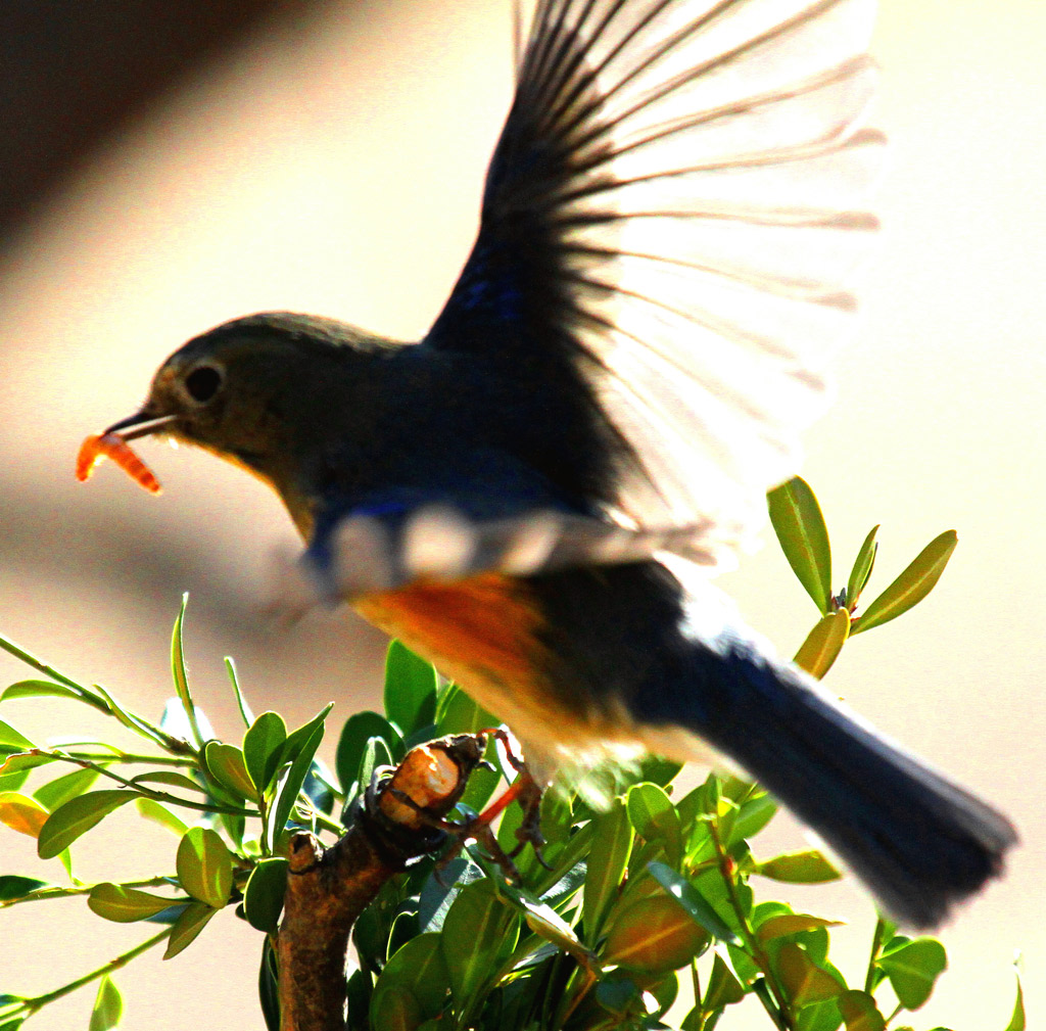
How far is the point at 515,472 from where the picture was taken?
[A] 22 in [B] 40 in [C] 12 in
C

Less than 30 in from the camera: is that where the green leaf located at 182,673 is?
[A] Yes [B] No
A

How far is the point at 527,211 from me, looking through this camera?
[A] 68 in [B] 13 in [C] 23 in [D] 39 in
B

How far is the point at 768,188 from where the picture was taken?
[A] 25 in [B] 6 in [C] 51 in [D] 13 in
D

